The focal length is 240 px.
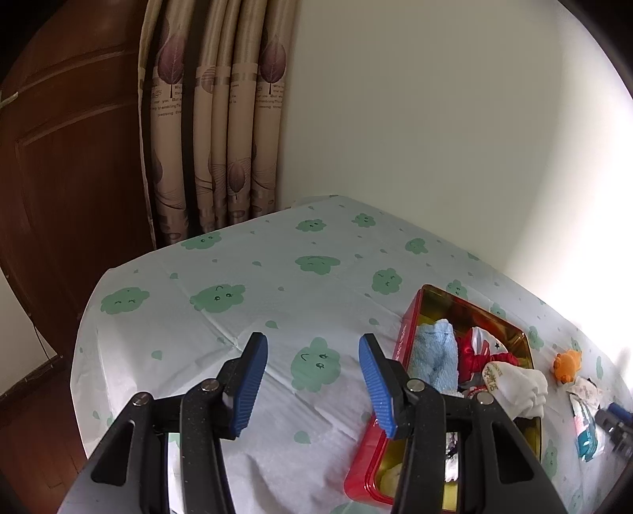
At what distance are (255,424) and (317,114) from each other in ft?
2.253

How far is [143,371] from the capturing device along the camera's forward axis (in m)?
0.167

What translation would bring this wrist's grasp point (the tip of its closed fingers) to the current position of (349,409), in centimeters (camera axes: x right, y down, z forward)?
(3.3, 8.1, 5.2)

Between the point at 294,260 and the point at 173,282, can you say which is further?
the point at 294,260

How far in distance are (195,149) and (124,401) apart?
1.937 ft

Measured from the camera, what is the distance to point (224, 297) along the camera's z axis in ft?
0.859

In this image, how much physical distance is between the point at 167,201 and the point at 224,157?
8.07 inches

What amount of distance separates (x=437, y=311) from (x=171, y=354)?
0.980 feet

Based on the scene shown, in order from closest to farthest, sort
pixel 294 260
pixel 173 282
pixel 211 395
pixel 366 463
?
pixel 211 395, pixel 366 463, pixel 173 282, pixel 294 260

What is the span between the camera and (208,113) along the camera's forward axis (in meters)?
0.478

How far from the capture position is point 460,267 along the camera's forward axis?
415 mm

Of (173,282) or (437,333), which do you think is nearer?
(437,333)

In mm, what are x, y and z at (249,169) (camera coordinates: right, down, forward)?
(-188, -312, 666)

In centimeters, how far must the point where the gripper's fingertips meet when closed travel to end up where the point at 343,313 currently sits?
15.6

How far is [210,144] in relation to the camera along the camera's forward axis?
53.8 centimetres

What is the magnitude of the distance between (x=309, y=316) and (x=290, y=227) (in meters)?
0.211

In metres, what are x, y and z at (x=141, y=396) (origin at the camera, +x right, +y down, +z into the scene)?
(-0.060, 0.043, 0.062)

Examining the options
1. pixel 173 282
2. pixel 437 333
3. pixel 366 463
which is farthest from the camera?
pixel 173 282

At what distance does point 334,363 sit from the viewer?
220 millimetres

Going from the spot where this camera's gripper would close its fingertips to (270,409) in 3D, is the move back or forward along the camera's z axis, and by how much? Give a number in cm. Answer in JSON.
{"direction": "forward", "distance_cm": 4.0}

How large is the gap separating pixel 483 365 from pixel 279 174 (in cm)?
75.5

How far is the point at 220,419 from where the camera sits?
0.062 metres

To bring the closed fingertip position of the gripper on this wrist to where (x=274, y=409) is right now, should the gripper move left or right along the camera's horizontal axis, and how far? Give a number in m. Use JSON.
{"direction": "left", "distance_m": 0.029}

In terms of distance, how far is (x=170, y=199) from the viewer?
1.752 ft

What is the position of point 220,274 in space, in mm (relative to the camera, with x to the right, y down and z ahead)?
(-115, 2, 293)

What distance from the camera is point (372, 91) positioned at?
1.446ft

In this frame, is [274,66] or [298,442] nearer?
[298,442]
